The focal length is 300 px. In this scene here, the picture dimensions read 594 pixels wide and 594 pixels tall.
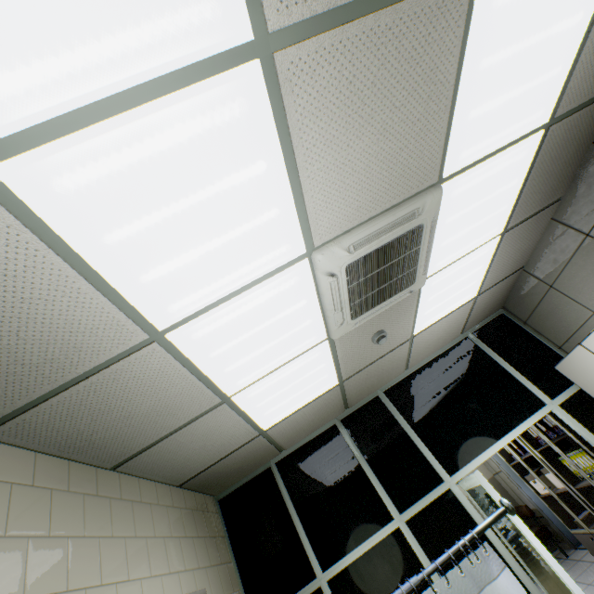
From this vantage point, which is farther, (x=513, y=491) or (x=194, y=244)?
(x=513, y=491)

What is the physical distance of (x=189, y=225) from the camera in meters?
1.33

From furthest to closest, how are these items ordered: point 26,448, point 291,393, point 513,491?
point 513,491, point 291,393, point 26,448

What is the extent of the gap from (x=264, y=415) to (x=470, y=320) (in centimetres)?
311

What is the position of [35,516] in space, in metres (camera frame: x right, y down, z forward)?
(-1.39, 1.17, 1.58)

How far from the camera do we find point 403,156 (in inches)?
65.7

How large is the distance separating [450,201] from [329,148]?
1211mm

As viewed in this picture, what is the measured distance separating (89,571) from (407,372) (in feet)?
12.3

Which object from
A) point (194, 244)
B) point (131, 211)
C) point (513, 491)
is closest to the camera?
point (131, 211)

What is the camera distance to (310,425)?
3740mm

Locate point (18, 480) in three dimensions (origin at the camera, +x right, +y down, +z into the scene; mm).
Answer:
(-1496, 983, 1593)

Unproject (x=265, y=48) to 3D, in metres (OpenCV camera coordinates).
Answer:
(-0.11, -0.89, 1.06)

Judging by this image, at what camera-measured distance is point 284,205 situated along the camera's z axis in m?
1.50

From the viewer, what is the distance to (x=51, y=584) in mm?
1478

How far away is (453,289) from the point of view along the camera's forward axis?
3.18 metres

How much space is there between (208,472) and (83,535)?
4.88 feet

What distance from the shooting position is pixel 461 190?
2137mm

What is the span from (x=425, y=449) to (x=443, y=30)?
387cm

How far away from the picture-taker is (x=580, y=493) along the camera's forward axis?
412cm

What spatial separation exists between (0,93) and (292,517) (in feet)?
13.5

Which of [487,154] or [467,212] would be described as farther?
[467,212]

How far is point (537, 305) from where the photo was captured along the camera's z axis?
154 inches
